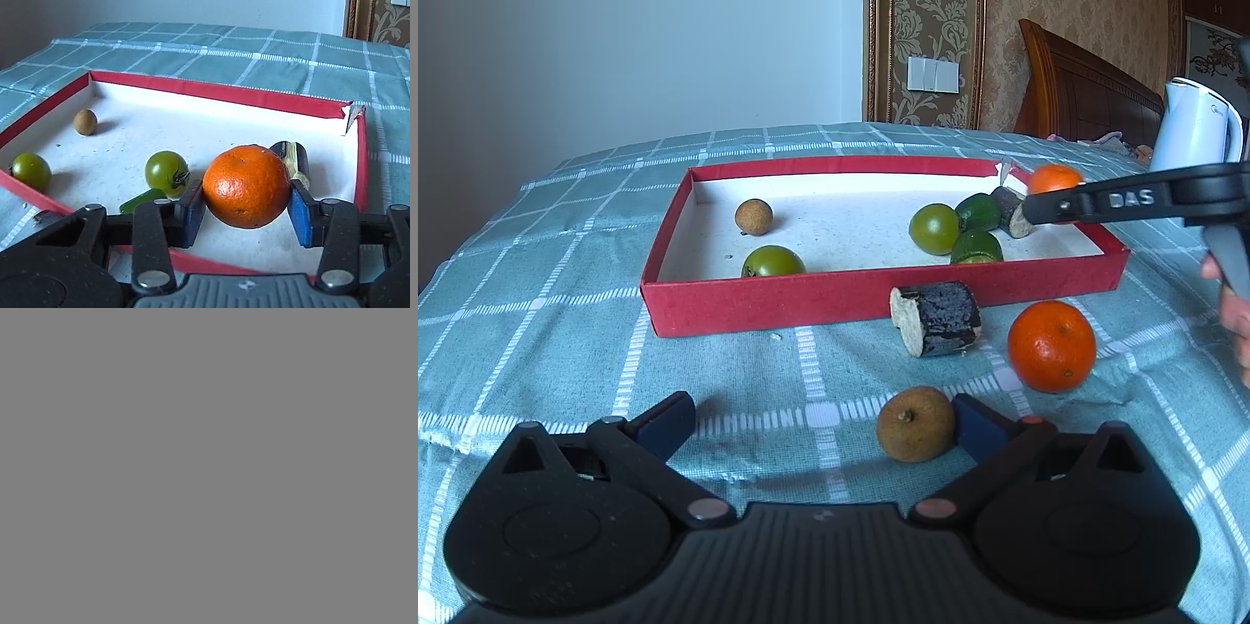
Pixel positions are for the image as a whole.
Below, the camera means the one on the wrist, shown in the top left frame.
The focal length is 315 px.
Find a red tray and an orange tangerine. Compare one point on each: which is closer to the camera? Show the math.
Red tray: pixel (207, 91), depth ~ 32.6 cm
Orange tangerine: pixel (247, 186), depth ~ 12.1 cm
Comparison: 12.1 < 32.6
Closer: orange tangerine
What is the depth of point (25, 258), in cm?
5.3
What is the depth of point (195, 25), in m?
0.660
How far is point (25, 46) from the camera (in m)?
0.901
